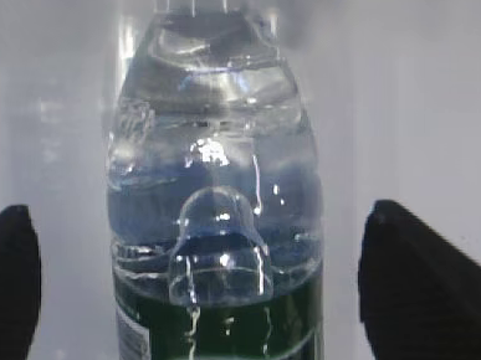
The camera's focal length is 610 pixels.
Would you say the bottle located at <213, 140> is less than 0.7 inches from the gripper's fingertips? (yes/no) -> no
